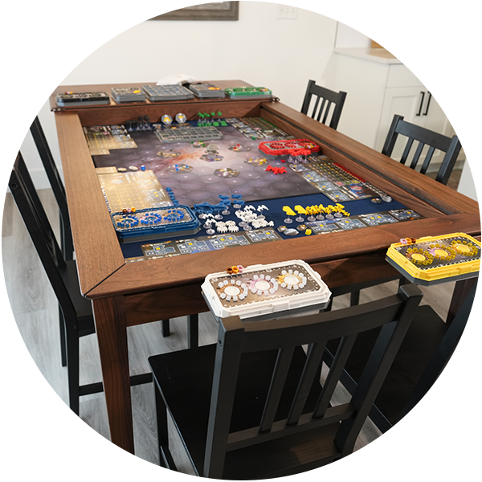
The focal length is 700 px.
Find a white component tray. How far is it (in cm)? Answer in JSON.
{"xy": [265, 292], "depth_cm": 136.8}
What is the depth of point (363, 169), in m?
1.94
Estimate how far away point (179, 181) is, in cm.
191.0
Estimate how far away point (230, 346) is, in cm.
116.8
